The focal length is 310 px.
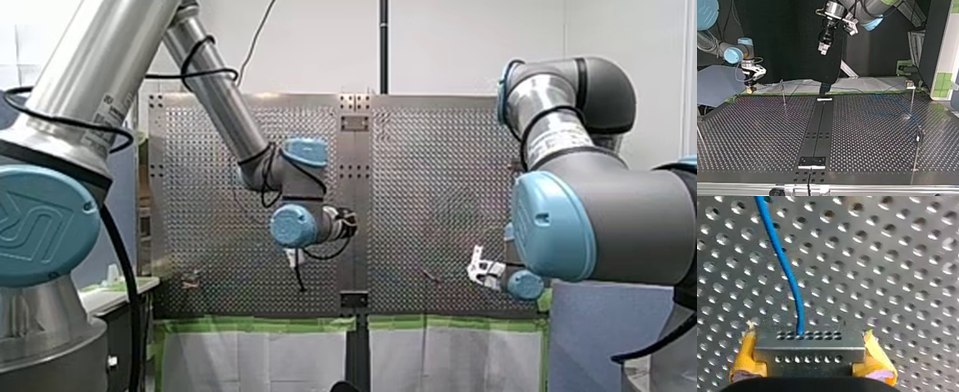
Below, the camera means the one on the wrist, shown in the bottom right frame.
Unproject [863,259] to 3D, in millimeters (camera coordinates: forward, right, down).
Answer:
(243, 27, -27)

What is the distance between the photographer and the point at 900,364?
0.980ft

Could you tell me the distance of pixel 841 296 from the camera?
259mm

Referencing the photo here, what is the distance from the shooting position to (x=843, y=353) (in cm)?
11.6

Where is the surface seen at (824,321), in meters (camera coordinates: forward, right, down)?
(0.274, -0.003, 0.024)

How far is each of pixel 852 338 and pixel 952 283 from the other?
0.511 feet

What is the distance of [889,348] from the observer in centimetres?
29.0

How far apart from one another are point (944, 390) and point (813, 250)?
194mm

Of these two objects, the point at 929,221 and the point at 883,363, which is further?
the point at 929,221

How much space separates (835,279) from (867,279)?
2.5 cm

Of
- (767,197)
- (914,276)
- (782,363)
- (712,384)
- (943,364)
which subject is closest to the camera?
(782,363)

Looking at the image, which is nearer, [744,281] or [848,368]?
[848,368]

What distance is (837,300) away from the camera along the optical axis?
0.262 metres

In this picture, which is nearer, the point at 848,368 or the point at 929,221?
the point at 848,368

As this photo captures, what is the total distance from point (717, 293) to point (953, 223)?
0.188 m

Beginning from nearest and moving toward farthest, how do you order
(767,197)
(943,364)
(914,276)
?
1. (767,197)
2. (914,276)
3. (943,364)

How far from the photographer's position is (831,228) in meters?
0.228

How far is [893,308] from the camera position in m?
0.264

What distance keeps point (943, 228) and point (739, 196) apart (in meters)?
0.143

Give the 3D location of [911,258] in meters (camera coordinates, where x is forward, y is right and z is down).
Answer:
(0.240, 0.062, -0.027)

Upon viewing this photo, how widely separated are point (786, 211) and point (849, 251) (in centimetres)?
5.6

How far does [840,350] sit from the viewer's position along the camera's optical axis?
0.116m

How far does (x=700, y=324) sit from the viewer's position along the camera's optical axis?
0.915 ft
